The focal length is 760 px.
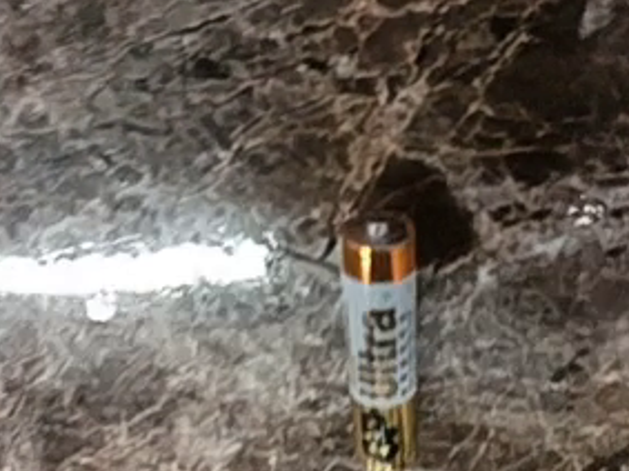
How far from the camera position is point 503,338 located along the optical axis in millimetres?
114

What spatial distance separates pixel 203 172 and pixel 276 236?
14mm

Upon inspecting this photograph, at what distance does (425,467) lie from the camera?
0.13 m

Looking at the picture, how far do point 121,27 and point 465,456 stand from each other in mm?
89

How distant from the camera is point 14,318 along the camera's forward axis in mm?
123

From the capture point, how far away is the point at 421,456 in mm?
128

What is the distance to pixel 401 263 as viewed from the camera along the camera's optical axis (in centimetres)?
9.9

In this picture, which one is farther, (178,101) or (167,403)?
(167,403)

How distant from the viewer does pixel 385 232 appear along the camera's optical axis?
0.325ft

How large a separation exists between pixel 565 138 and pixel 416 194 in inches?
0.85

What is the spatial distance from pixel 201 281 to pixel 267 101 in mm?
31

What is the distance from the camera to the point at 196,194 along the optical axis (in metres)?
0.11

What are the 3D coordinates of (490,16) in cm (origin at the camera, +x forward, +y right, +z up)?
(9.1, 2.2, 2.7)

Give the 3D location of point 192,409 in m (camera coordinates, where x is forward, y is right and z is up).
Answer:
(0.128, -0.021, -0.030)

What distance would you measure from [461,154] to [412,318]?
0.02m

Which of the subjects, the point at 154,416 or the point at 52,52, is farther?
the point at 154,416

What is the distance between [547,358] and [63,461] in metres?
0.09

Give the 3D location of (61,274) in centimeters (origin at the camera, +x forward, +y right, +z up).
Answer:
(11.7, -4.0, -0.7)

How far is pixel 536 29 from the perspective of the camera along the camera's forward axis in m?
0.09

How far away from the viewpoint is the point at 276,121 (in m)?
0.10

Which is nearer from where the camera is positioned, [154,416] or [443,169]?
[443,169]
